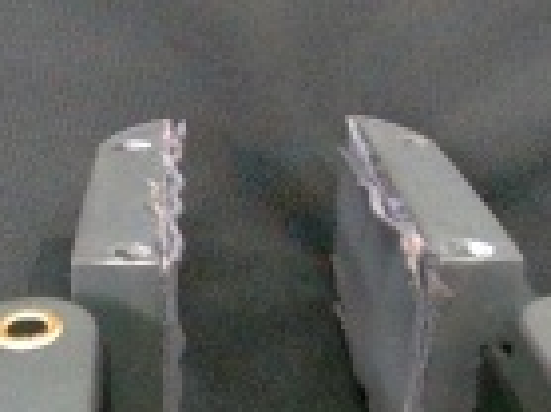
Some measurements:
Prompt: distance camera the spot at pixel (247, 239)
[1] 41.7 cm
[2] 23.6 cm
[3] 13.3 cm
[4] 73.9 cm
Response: [3] 13.3 cm

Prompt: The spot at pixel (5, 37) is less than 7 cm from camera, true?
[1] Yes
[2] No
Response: [2] No

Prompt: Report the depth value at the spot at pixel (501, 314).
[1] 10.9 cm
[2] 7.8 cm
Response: [2] 7.8 cm

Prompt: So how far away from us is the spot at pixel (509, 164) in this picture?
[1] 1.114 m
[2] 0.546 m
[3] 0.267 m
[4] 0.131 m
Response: [4] 0.131 m

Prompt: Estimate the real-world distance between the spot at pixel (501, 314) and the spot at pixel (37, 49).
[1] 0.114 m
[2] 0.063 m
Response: [1] 0.114 m

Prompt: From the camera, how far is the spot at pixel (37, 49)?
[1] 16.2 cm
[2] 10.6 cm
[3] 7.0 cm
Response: [1] 16.2 cm

